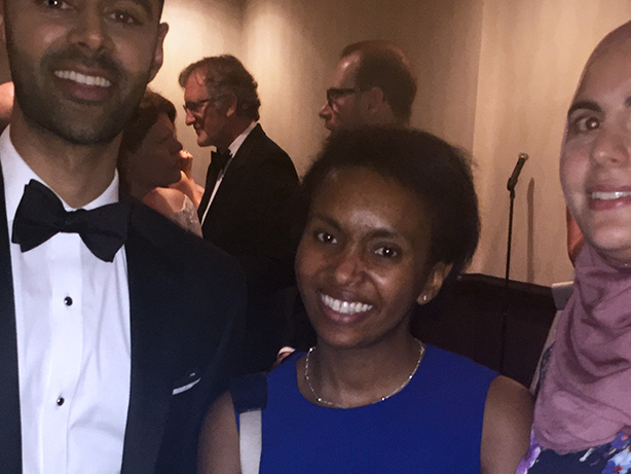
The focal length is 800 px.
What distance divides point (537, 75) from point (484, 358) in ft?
6.55

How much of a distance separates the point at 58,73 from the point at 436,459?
93 cm

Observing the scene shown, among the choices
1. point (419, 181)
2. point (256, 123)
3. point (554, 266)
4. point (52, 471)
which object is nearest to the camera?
point (52, 471)

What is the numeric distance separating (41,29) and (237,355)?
68cm

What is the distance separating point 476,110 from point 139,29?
4817 mm

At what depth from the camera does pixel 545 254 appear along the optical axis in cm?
543

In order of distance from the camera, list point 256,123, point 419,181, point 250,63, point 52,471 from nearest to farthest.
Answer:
point 52,471 < point 419,181 < point 256,123 < point 250,63

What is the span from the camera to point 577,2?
201 inches

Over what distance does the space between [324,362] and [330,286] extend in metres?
0.18

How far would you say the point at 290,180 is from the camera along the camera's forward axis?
3.50 meters

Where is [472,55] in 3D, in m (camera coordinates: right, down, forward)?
(1.15, -1.34, 5.89)

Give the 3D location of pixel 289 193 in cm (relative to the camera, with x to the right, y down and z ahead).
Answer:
(-11, -18, 341)

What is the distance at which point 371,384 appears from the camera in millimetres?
1543

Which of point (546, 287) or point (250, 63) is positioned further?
point (250, 63)

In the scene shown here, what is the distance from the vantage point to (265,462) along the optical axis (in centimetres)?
149

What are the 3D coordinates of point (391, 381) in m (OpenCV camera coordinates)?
(0.14, 0.28, 1.55)

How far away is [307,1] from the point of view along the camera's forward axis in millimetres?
8003

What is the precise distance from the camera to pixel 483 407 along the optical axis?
4.90 ft

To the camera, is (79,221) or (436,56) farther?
(436,56)

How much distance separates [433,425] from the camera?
149 cm

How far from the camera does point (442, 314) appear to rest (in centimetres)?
176

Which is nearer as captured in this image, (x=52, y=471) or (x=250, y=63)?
(x=52, y=471)

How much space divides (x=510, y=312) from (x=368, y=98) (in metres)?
2.91
